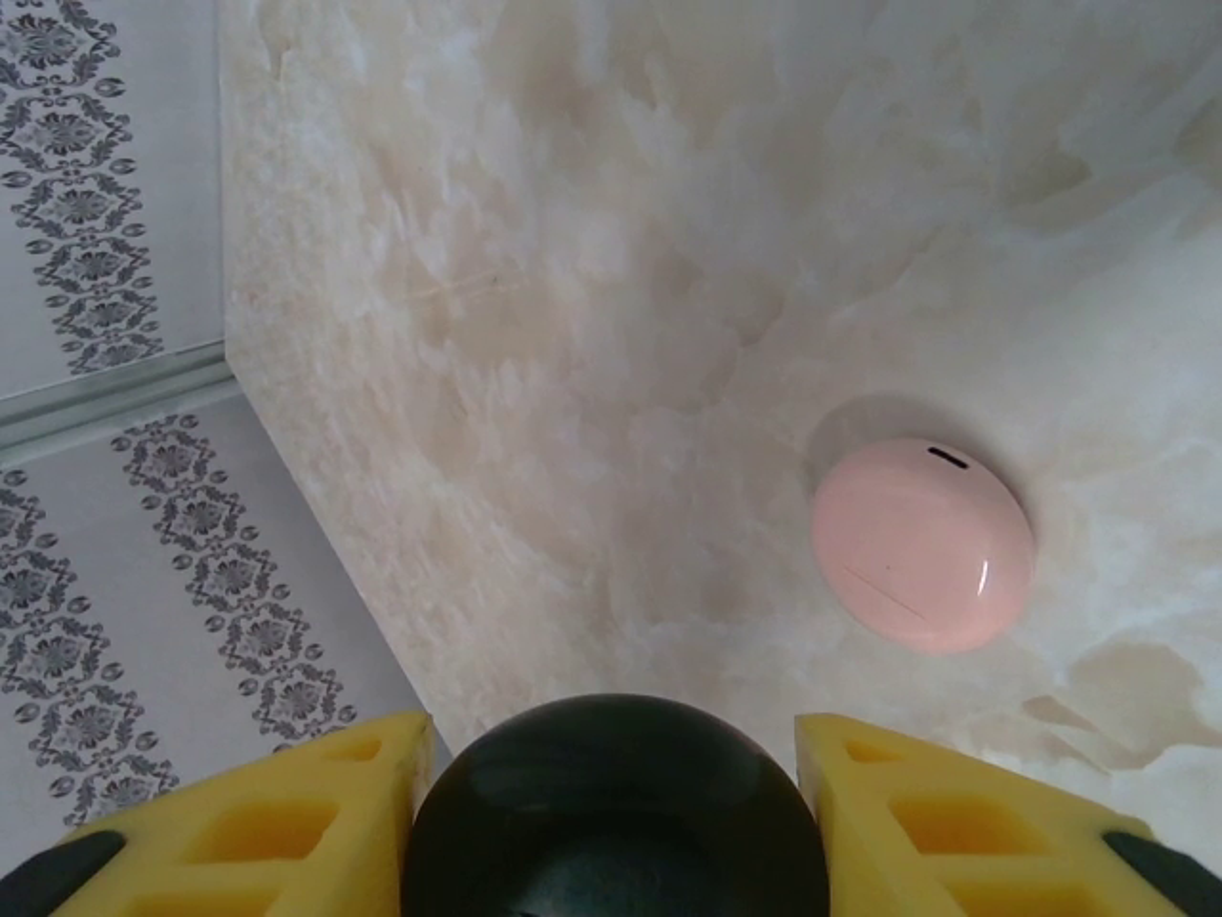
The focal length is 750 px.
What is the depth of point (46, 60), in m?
0.39
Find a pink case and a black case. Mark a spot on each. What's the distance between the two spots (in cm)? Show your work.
Pink case: at (925, 545), depth ≈ 15.6 cm
Black case: at (615, 841), depth ≈ 7.2 cm
Gap in the image plane ≈ 6.8 cm
Depth gap = 15.6 − 7.2 = 8.4 cm
Straight-line distance = √(gap in the image plane² + depth gap²) = √(6.8² + 8.4²) = 10.8 cm
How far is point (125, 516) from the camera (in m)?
0.62
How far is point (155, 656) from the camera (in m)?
0.59
